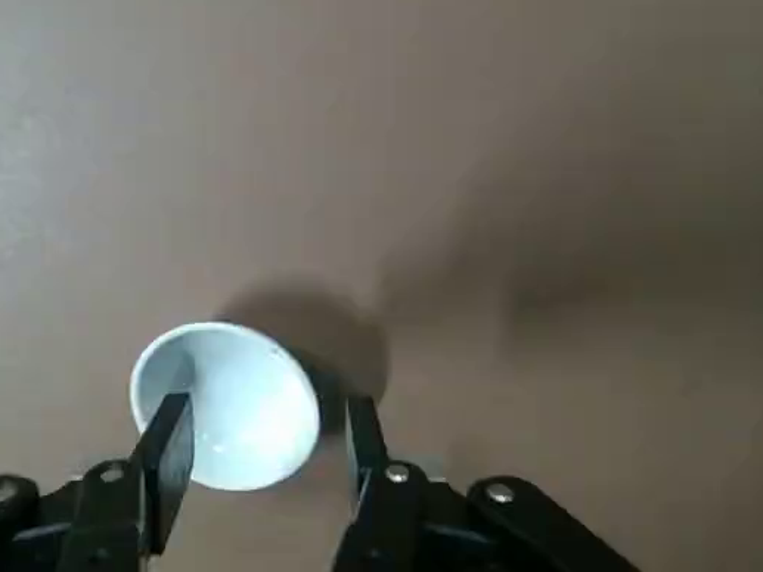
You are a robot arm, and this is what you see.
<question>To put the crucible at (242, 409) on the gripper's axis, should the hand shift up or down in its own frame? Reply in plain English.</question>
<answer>For pointing at the crucible at (242, 409), the required vertical shift in the gripper frame is down.</answer>
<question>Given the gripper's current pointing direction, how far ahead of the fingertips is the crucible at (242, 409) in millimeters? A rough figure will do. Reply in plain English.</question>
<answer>In the pointing direction, the distance still to close between the jaws and the crucible at (242, 409) is 52 mm.</answer>
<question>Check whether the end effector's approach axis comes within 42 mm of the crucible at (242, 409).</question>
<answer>Yes</answer>
